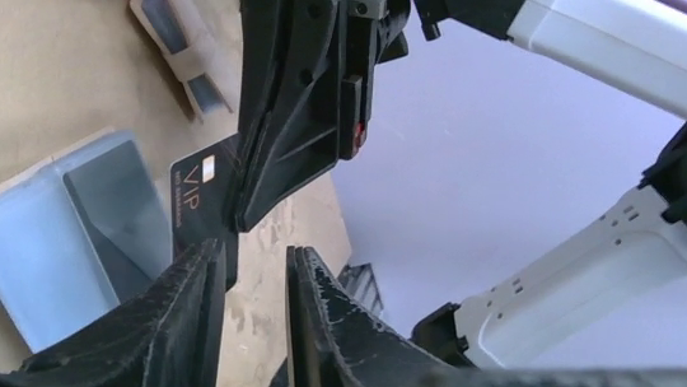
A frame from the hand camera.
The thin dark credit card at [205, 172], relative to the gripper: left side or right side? Left
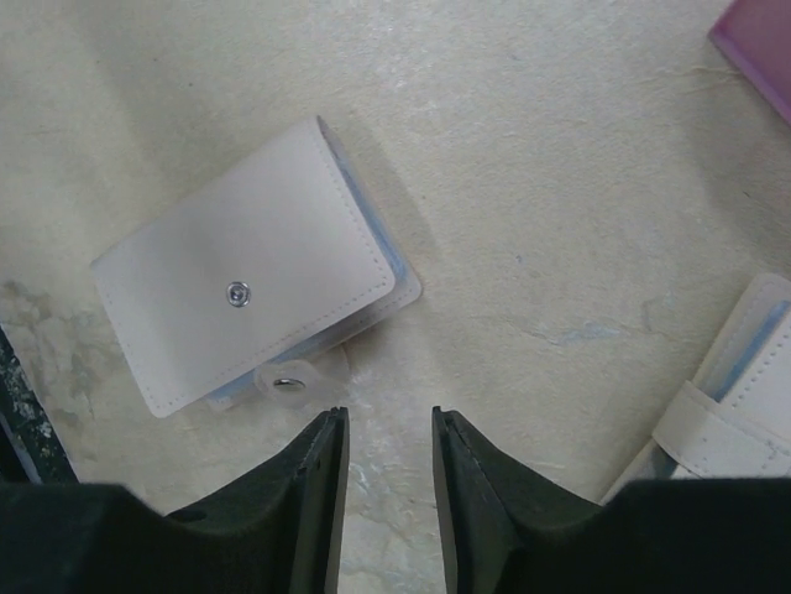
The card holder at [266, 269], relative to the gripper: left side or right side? Left
